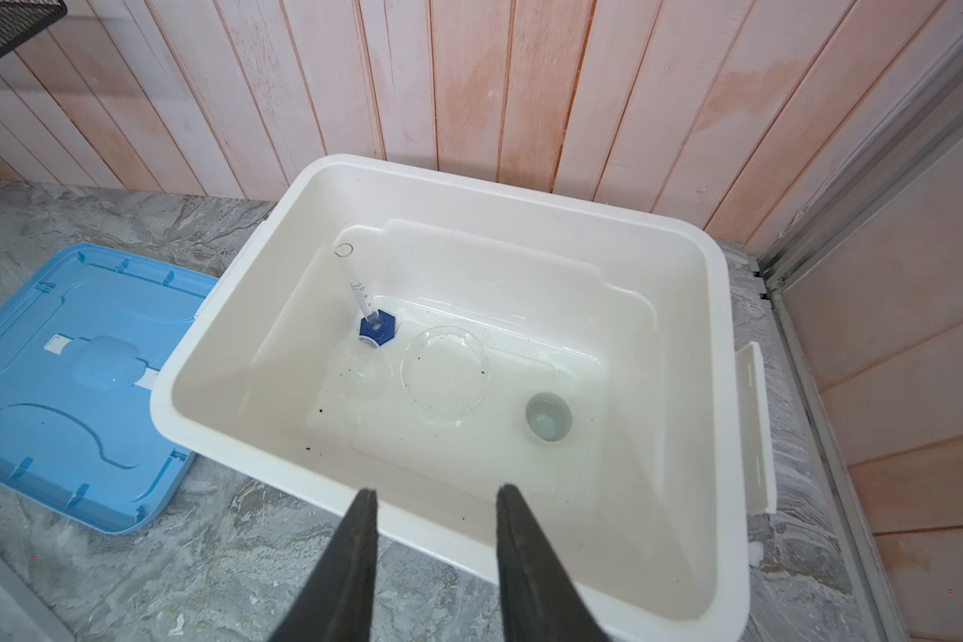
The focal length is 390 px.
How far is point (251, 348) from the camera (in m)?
0.30
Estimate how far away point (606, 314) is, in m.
0.35
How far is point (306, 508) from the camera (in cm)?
35.4
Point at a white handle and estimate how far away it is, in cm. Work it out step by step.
Pixel: (760, 487)
Endpoints: (749, 343), (762, 512)
Apparent size = sqrt((762 - 749)**2 + (512 - 343)**2) = 169 px
Physical size ~ 9.1 cm
Depth = focal length * physical size / apparent size = 390 * 9.1 / 169 = 21.0 cm
